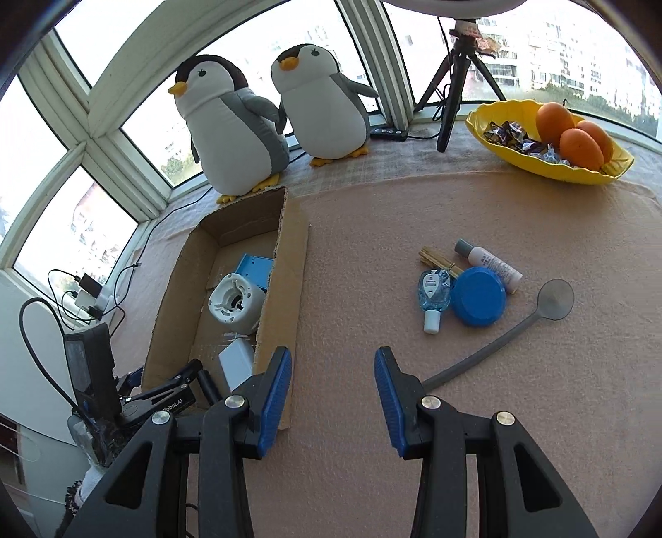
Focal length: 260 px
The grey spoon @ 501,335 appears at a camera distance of 0.175 m.
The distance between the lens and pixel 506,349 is 0.168 m.
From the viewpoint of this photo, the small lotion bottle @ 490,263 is 0.191 m away.
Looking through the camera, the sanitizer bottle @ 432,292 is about 0.202 m away.
